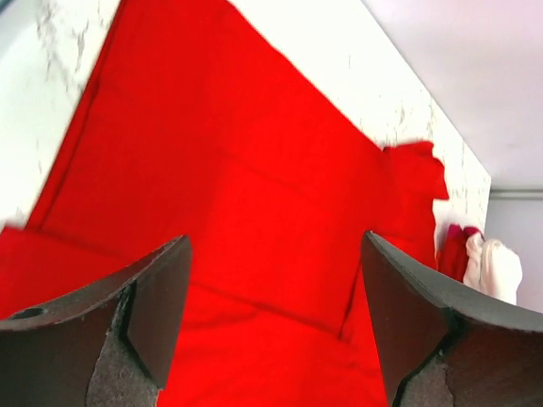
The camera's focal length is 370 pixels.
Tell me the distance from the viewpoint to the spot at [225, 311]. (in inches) Looks like 13.5 in.
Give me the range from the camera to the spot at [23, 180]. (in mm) 235 mm.
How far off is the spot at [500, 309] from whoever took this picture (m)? Looks like 0.076 m.
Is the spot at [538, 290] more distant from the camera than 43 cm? yes
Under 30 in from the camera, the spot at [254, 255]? yes
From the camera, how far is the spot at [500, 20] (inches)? Roughly 17.8 in from the viewpoint.
